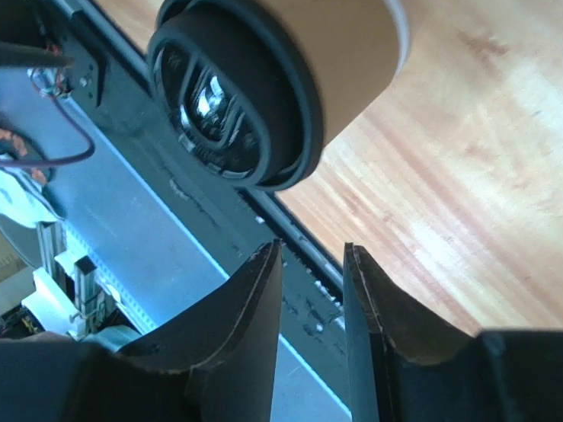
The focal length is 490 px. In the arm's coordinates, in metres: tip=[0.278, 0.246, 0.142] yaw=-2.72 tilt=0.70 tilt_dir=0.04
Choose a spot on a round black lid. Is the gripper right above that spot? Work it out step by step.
Round black lid: at (235, 93)
Going straight down, the gripper lands at: (483, 100)
Gap right in the picture ~ -0.048 m
Gap up in the picture ~ 0.032 m
Picture right, in the arm's axes = (cos(yaw), sin(yaw)) = (cos(-2.72), sin(-2.72)) = (-0.912, -0.409)
Picture up, in the arm's axes = (-sin(yaw), cos(yaw)) = (0.409, -0.912)
Move = gap right * picture right + gap up * picture up = -0.048 * (-0.912, -0.409) + 0.032 * (0.409, -0.912) = (0.057, -0.010) m
Goal = tip + move = (0.278, 0.246) + (0.057, -0.010) = (0.335, 0.236) m
Distance to move = sqrt(0.057**2 + (-0.010)**2) = 0.058 m
Lined up (within 0.02 m)? 0.058 >= 0.02, so no
